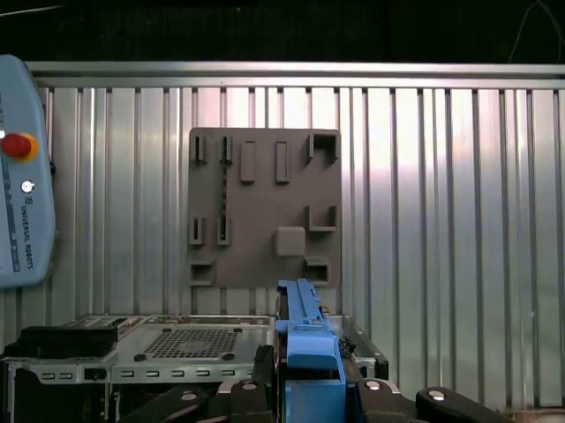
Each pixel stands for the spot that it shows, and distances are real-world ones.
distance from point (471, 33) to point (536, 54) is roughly 27 cm
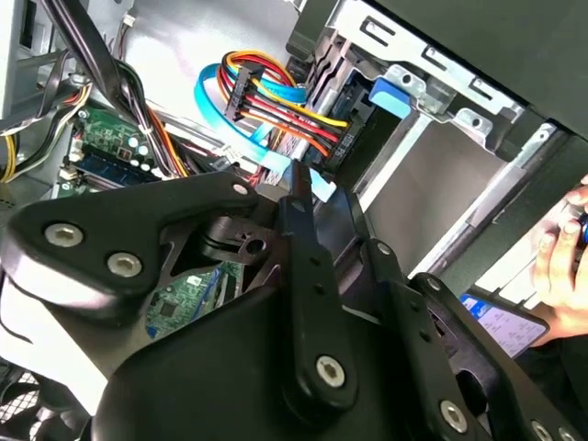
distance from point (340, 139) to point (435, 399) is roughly 11 cm
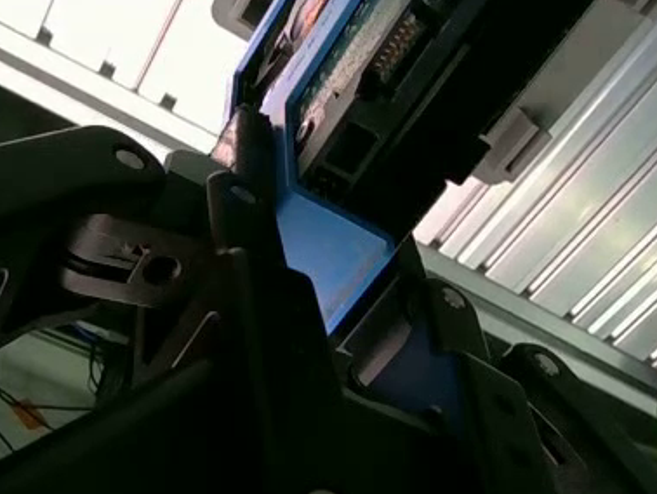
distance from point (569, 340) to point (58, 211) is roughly 48 cm
